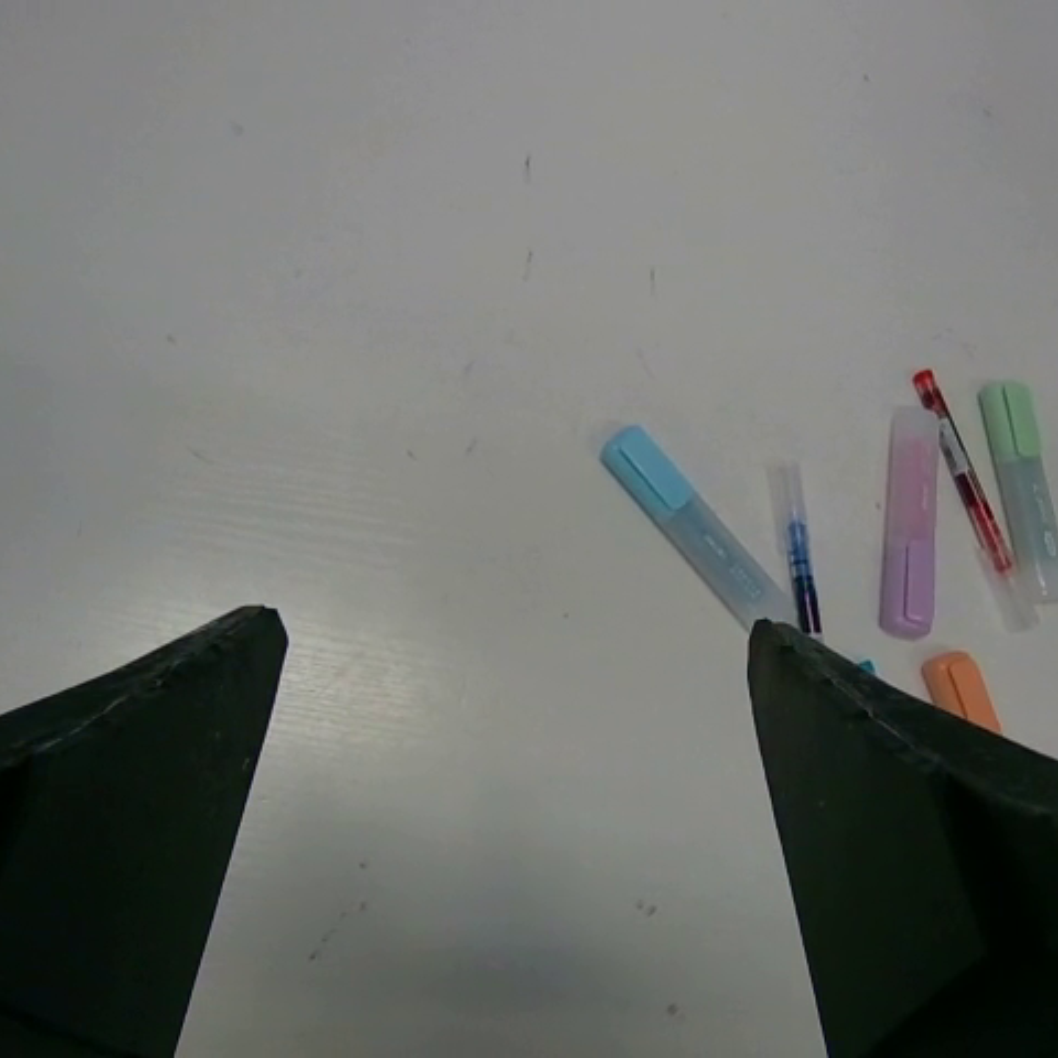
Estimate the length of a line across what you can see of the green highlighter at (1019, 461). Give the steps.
Actual span ≈ 11.7 cm
Opposite edges: (1001, 382), (1052, 603)
Span in the image = √((1052 - 1001)² + (603 - 382)²) = 227 px
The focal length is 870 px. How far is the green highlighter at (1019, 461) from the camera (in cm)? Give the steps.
Depth = focal length × actual span / span in the image = 870 × 11.7 / 227 = 44.8 cm
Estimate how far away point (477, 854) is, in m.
0.348
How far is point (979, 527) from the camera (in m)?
0.436
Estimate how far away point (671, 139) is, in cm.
46.2
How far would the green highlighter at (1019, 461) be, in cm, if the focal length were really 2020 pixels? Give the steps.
Depth = focal length × actual span / span in the image = 2020 × 11.7 / 227 = 104.1 cm
